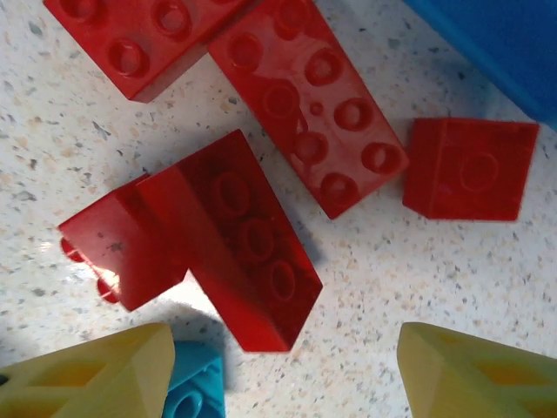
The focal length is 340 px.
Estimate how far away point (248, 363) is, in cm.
14.3
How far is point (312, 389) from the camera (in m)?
0.149
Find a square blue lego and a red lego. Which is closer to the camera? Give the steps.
Square blue lego: at (196, 387), depth ≈ 12.6 cm
Red lego: at (468, 165), depth ≈ 10.4 cm
Comparison: 10.4 < 12.6
Closer: red lego
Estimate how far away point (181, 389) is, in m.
0.121
